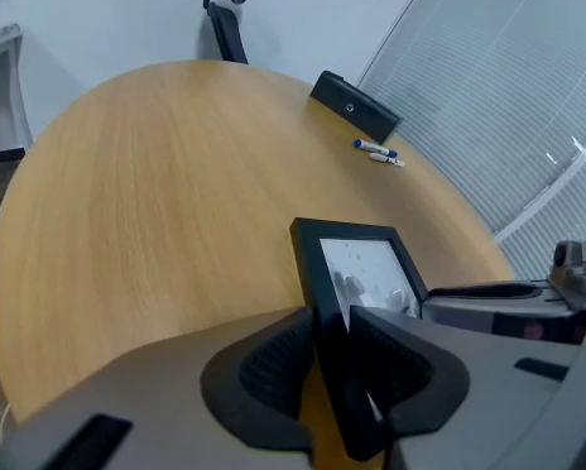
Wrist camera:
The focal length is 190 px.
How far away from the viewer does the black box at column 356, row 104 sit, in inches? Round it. 16 in
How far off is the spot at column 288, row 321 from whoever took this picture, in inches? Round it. 4 in
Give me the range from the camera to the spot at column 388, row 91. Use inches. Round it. 34 in
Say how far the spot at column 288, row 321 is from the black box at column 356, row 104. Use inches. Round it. 20 in
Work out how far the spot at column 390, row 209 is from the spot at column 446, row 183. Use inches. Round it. 20 in
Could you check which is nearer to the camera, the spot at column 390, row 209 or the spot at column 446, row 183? the spot at column 390, row 209
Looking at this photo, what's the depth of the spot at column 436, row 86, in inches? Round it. 24 in
